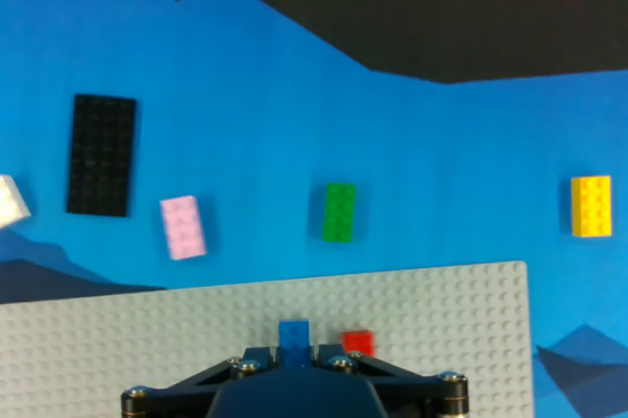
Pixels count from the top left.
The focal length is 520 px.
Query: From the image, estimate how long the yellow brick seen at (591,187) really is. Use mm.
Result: Best guess, 31 mm.
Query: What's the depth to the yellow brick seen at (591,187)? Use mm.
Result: Close to 280 mm.
